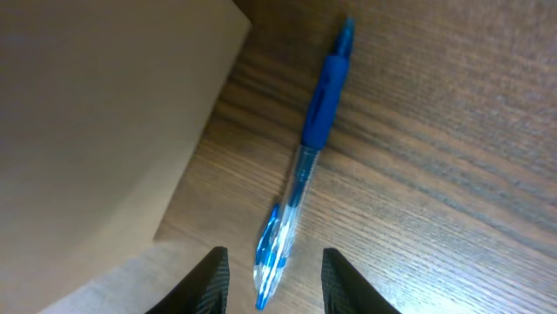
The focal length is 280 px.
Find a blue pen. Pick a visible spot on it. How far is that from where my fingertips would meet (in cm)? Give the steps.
Where the fingertips would meet: pixel (275, 260), depth ~ 9.5 cm
Blue pen: pixel (279, 231), depth ~ 13.9 cm
Ahead = object depth - fingertip depth = 13.9 - 9.5 = 4.4 cm
Right of the fingertips ~ 0.2 cm
Down from the fingertips ~ 0.2 cm
Total distance = sqrt(ahead**2 + right**2 + down**2) = sqrt(4.4**2 + 0.2**2 + 0.2**2) = 4.4 cm
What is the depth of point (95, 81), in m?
0.074
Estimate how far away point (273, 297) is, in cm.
15.0
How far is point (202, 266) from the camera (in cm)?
7.6
